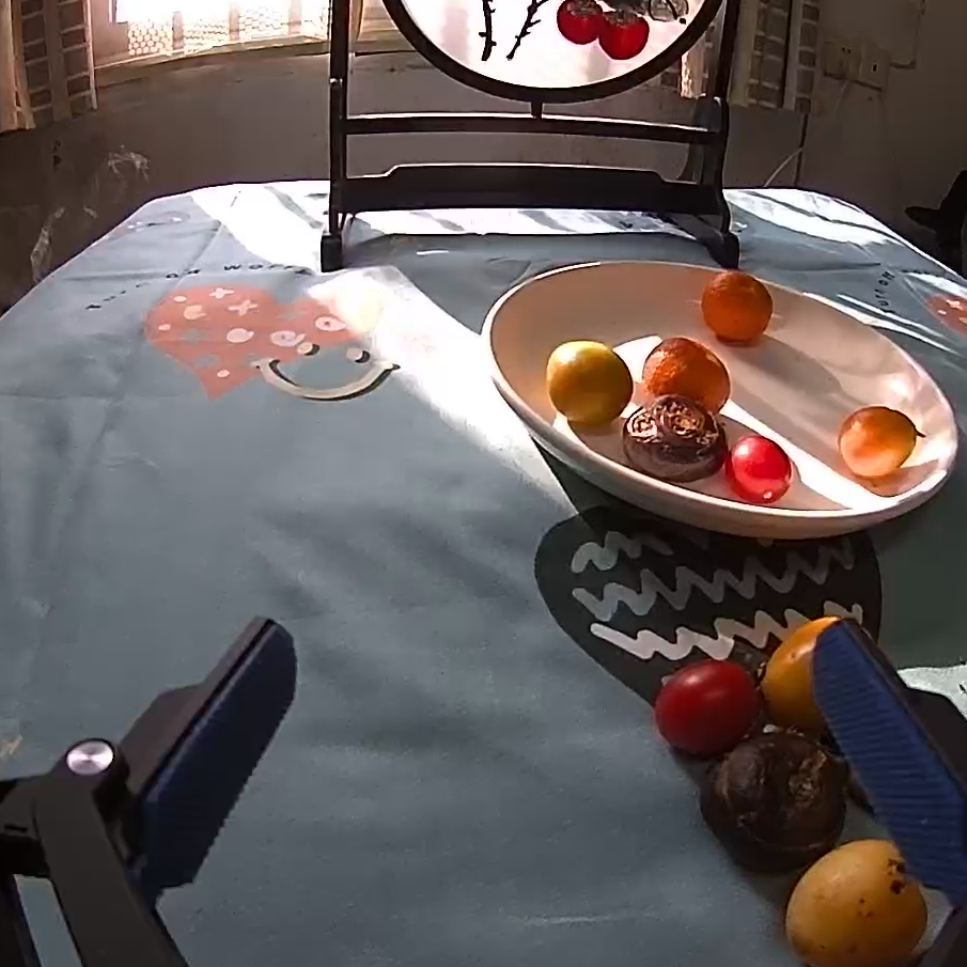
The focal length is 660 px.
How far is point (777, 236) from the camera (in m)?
0.644
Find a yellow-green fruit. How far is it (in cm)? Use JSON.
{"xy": [590, 383], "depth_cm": 29.7}
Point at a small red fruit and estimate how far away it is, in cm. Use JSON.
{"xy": [708, 705], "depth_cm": 17.5}
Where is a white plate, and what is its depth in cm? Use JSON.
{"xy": [815, 363], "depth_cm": 39.6}
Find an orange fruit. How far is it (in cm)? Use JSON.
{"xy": [732, 306], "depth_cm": 39.0}
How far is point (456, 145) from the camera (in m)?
1.070
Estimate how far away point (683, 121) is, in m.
1.160
